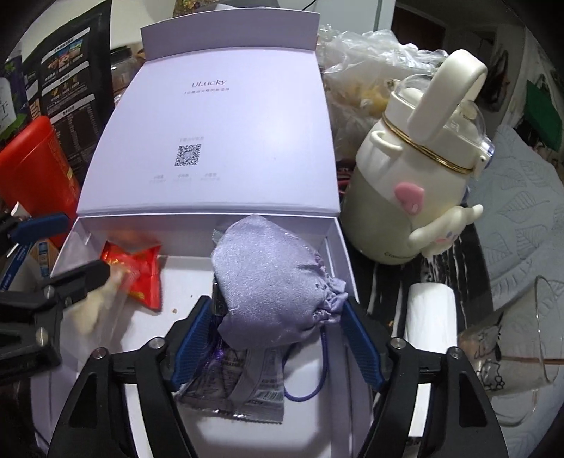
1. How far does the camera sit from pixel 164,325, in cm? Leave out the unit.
14.1
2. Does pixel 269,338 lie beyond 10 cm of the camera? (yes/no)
no
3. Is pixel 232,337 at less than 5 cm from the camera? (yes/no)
no
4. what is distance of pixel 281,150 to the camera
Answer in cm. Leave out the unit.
15.1
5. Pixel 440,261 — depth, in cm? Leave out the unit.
20.2
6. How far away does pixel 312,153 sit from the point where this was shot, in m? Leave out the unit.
0.152
